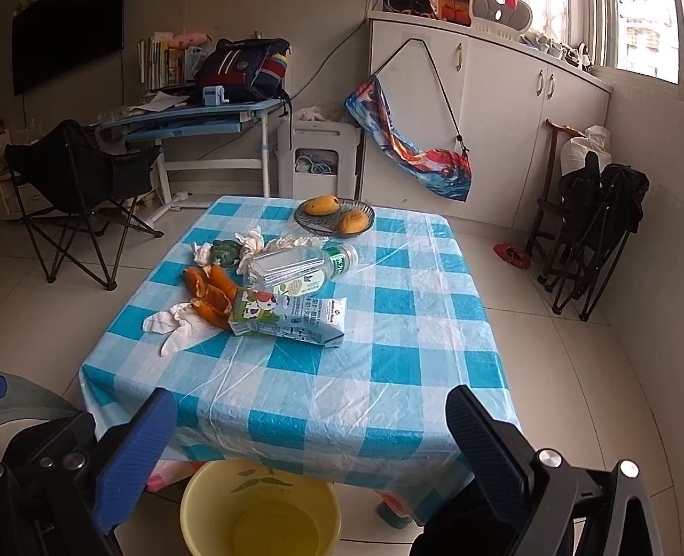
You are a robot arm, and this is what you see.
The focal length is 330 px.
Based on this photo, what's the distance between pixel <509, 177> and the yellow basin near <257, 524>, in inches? Around 62.5 in.
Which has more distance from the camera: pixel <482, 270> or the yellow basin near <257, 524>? Pixel <482, 270>.
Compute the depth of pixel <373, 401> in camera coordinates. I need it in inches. Around 11.8 in.
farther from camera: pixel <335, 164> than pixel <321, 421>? Yes.
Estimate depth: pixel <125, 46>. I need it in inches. Around 47.1 in.
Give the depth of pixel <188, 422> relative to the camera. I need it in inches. Around 11.2 in.
